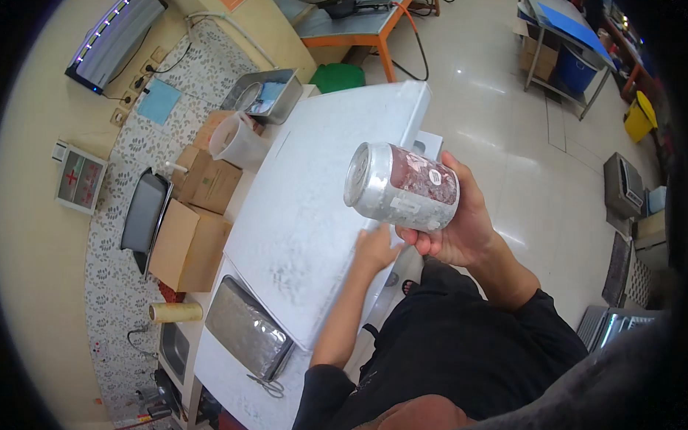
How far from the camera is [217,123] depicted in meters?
1.035

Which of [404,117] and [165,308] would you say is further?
[165,308]

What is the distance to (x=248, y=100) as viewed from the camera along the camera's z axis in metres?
1.227

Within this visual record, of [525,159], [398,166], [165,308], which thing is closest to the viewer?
[398,166]

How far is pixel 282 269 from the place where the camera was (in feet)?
2.090

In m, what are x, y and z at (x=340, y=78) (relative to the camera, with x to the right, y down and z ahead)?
(-0.022, -0.969, 1.403)

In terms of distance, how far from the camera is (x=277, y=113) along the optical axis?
987mm

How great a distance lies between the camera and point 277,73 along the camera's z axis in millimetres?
1106

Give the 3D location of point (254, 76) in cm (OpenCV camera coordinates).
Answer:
(-55.6, -87.9, 116.0)

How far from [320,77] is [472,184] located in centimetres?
160.0

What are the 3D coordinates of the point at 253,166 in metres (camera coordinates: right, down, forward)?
(-0.453, -0.248, 1.070)

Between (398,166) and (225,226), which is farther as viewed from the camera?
(225,226)

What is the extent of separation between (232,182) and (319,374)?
3.246 feet

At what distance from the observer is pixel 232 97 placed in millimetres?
1170

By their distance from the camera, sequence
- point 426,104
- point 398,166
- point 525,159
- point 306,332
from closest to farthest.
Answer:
point 398,166 < point 306,332 < point 426,104 < point 525,159

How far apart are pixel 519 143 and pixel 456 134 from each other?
54.6cm

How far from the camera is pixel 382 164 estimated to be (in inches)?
6.33

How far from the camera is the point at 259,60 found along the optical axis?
1.018 metres

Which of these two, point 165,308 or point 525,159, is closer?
point 165,308

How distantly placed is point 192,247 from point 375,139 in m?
0.865

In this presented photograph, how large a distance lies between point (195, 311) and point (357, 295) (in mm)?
988

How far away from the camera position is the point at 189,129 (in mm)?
1016

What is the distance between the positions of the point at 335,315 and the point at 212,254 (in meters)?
0.811
